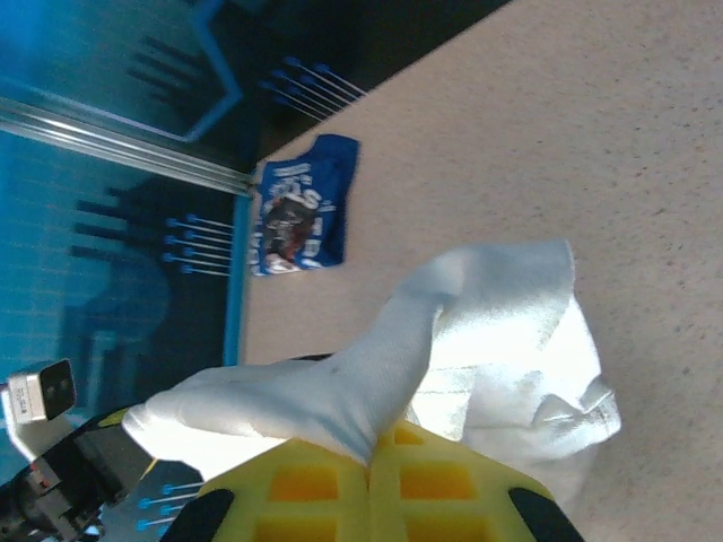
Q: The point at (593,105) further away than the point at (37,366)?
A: Yes
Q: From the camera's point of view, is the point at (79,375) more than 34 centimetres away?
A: Yes
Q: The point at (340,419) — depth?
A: 8.1 centimetres
